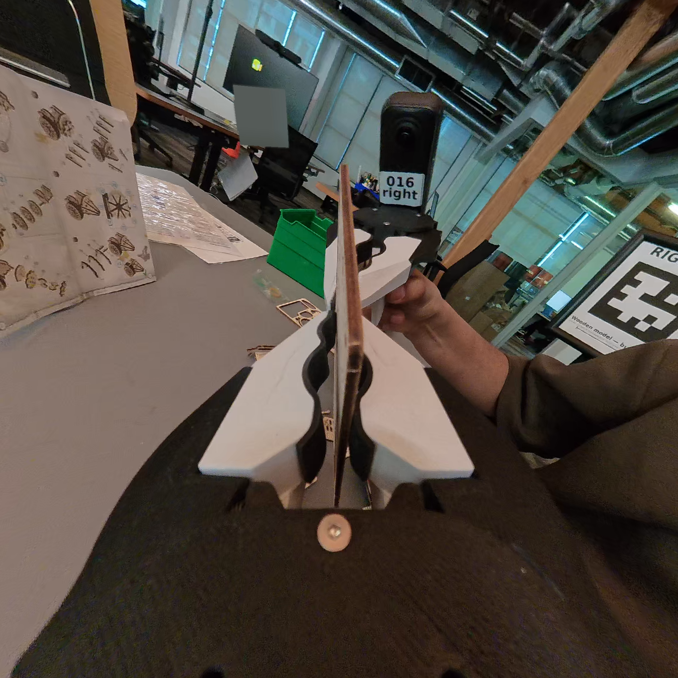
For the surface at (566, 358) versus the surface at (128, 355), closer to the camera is the surface at (128, 355).
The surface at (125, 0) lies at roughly 3.54 meters from the camera.
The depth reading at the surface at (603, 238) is 3.05 meters.
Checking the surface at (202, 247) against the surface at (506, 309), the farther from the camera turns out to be the surface at (506, 309).
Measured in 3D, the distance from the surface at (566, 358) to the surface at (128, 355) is 2.59 meters.
